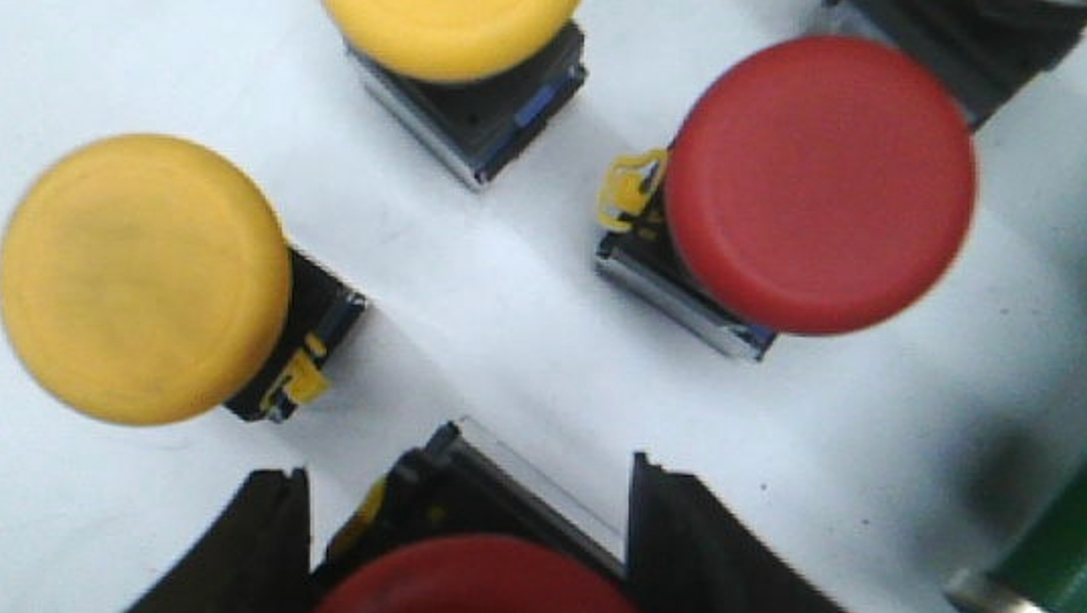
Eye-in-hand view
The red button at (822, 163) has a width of 3.8 cm.
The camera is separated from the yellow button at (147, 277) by 12.8 cm.
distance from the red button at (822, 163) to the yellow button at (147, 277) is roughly 8.7 cm
